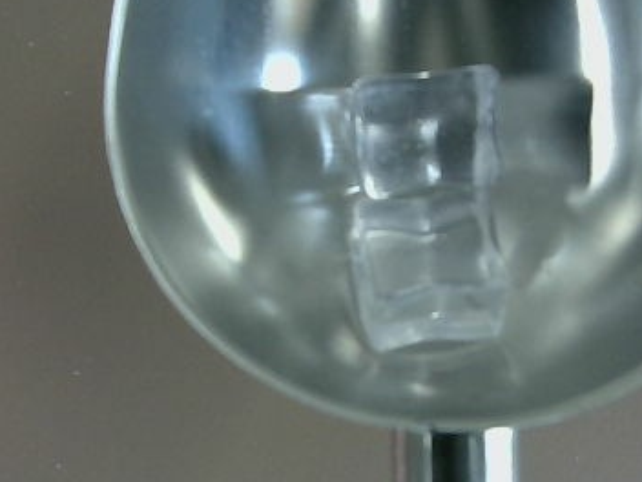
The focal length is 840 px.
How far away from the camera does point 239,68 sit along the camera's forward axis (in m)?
0.168

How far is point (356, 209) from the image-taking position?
0.154 meters

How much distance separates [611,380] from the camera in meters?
0.143

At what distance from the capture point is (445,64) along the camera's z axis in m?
0.168

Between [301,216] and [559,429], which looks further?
[559,429]

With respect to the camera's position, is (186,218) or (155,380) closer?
(186,218)

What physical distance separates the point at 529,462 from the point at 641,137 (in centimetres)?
20.6

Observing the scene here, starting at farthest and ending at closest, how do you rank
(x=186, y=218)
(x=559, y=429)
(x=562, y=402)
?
(x=559, y=429)
(x=186, y=218)
(x=562, y=402)

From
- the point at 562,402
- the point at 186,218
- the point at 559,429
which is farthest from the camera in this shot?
the point at 559,429

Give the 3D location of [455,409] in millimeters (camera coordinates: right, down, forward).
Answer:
(19, 24, 119)

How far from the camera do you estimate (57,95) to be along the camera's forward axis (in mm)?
345

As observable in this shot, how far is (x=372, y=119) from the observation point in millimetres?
160

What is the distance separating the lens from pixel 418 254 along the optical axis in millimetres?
146

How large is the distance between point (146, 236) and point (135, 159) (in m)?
0.016

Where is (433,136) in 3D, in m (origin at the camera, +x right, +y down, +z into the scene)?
(0.021, -0.020, 0.158)

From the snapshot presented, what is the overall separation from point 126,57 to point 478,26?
7.1 cm

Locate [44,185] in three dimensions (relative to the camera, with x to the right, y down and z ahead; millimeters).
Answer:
(-110, -22, 347)

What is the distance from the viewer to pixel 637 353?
0.147m

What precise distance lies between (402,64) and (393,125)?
15 millimetres

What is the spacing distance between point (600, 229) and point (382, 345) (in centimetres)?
5.3

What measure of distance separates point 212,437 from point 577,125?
0.751 ft

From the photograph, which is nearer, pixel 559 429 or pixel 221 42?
pixel 221 42

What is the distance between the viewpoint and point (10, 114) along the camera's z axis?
347 millimetres
